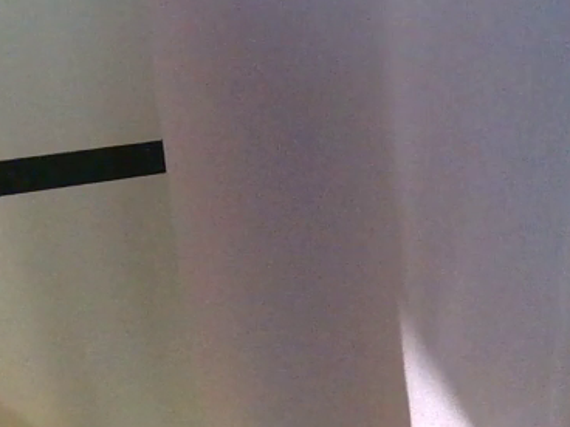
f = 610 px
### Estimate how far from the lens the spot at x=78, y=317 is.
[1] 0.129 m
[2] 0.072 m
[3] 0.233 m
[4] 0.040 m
[2]

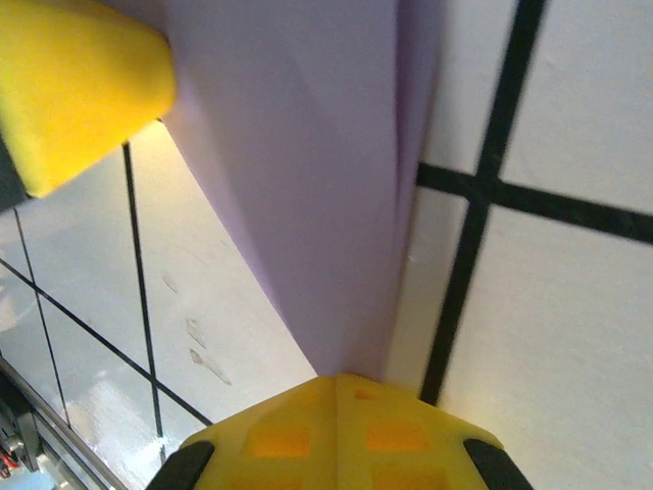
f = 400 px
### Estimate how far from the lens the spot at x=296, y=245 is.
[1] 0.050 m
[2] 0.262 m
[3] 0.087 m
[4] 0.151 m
[3]

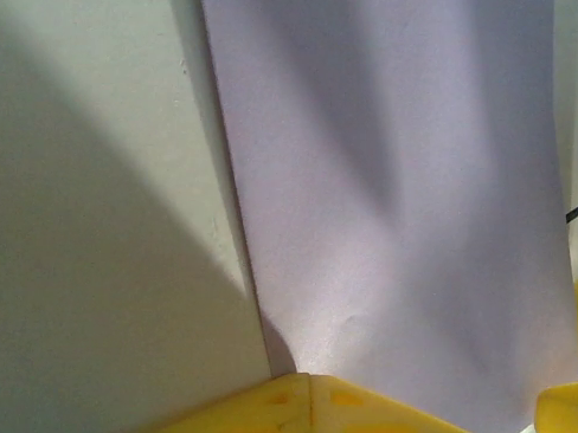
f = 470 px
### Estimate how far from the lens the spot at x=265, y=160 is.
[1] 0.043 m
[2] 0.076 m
[2]

